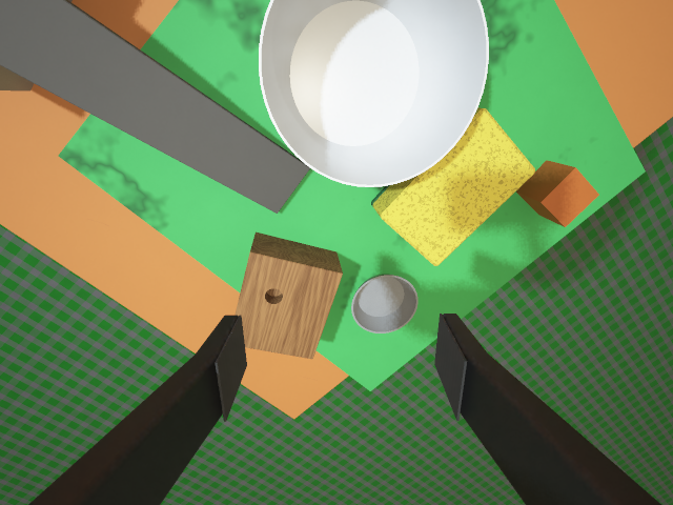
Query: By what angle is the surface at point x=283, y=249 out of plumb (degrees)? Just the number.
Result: 0
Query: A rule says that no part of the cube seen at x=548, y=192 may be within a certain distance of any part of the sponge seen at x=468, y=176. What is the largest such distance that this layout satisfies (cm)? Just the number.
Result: 2.3
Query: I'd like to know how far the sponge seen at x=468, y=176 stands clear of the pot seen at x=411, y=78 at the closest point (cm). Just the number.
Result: 1.2
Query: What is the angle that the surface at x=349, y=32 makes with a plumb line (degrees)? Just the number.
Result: 90
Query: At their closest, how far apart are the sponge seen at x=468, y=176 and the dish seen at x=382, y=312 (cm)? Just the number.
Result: 2.5
